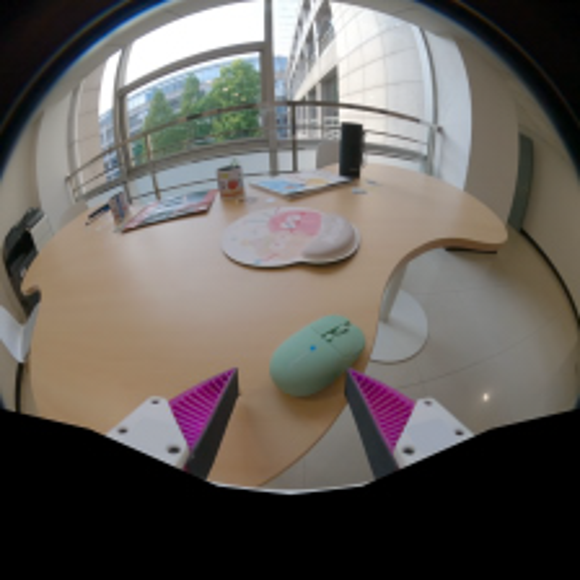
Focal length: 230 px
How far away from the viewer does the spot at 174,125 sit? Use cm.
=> 138.9 cm
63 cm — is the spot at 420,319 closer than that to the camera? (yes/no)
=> no
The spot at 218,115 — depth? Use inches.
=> 55.4 in
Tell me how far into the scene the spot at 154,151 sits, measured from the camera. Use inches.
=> 59.6 in
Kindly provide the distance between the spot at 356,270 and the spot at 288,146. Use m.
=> 1.764 m
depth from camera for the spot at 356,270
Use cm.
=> 32.1 cm
